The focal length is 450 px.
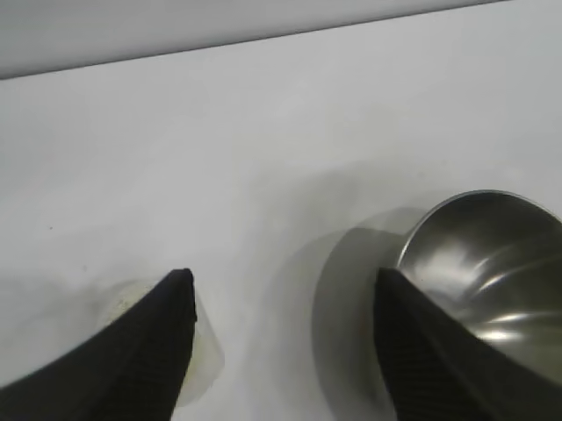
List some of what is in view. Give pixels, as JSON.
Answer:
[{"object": "cup", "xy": [206, 351]}]

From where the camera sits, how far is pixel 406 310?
9.7 cm

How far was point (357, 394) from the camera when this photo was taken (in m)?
0.359

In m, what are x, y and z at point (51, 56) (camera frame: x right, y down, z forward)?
(-0.176, -0.106, 0.341)

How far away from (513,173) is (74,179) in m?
0.421

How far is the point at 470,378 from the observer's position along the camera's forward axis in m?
0.073

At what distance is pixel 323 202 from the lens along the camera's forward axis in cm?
39.8

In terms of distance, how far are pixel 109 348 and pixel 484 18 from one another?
592mm

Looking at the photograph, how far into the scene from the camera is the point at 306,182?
0.397 meters

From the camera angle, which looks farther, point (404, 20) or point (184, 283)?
point (404, 20)

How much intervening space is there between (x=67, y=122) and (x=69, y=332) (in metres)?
0.151

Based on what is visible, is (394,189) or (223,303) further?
(394,189)

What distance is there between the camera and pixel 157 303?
3.85 inches

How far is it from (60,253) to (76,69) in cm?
14.2

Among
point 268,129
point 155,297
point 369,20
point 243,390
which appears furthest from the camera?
point 369,20

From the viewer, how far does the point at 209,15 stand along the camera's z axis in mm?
375

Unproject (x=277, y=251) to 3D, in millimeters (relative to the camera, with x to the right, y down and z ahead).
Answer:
(-8, 43, 369)

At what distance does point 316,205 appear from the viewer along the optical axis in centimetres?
39.4
